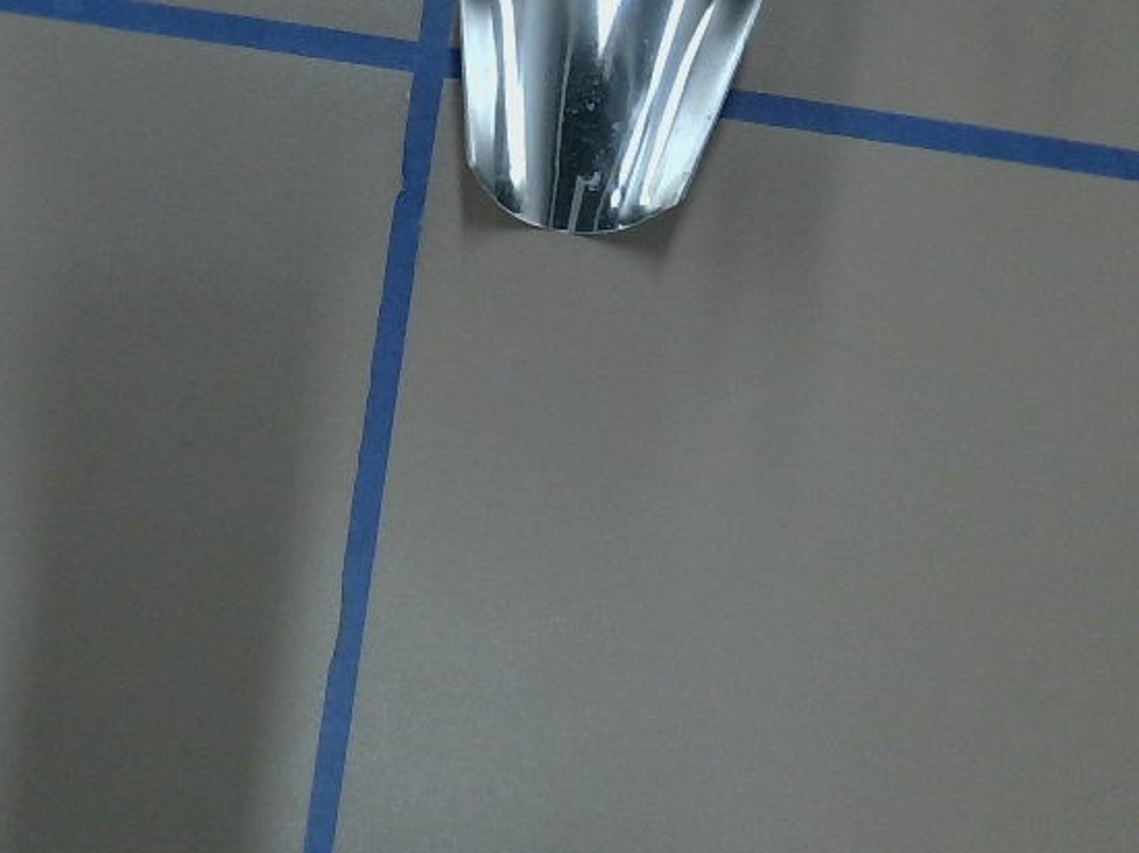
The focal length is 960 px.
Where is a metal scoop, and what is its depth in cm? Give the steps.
Location: (611, 38)
Opposite edges: (460, 63), (740, 63)
Size in the image = 740 - 460 = 280 px
True size ≈ 8.7 cm
Depth = focal length * true size / size in the image = 960 * 8.7 / 280 = 29.8 cm
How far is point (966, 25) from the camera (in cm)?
32.0
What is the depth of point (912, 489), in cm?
32.8
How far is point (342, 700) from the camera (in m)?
0.329
